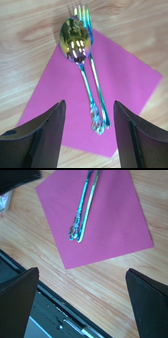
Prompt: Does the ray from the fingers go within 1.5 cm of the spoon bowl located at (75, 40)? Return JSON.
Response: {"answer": false}

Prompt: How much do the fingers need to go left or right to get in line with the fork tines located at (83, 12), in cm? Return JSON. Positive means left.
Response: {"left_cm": 1.1}

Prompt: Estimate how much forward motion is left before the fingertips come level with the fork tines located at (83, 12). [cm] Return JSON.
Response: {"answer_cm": 13.5}

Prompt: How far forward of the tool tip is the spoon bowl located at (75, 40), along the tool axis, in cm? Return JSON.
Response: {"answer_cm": 7.7}

